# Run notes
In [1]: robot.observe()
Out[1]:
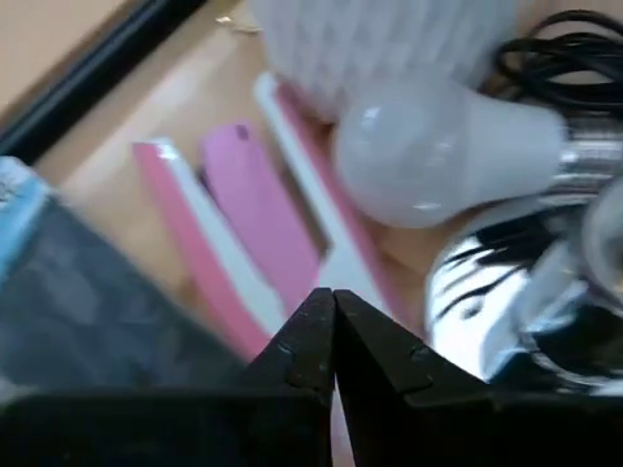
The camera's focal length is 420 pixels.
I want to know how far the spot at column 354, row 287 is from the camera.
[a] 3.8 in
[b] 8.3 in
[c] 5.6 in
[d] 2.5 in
c
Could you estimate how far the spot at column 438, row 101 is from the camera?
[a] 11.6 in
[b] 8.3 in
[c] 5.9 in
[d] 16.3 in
c
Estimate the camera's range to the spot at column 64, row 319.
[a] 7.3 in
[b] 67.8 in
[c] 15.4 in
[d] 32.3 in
a
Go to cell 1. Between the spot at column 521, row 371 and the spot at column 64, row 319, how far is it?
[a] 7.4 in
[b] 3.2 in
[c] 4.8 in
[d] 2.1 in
a
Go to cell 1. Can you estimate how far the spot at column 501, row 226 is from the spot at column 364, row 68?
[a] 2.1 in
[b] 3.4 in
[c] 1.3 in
b
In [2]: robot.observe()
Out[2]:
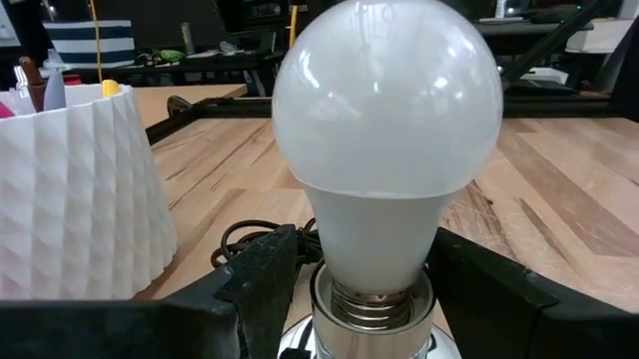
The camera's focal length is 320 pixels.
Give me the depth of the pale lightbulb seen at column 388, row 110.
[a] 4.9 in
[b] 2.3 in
b
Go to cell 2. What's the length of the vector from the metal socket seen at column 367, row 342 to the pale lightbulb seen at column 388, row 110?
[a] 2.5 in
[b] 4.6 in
a
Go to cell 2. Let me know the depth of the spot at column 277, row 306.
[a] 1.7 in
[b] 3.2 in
b
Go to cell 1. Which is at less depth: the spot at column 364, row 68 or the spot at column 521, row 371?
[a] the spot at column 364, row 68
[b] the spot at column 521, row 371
b
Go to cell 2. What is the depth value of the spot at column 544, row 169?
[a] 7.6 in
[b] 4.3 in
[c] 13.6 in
c
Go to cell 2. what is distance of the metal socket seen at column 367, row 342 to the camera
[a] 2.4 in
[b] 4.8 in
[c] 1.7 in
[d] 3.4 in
d
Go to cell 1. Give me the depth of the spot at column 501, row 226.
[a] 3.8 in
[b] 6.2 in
b
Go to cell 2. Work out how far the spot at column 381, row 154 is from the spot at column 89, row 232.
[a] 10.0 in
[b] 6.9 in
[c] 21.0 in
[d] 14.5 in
b
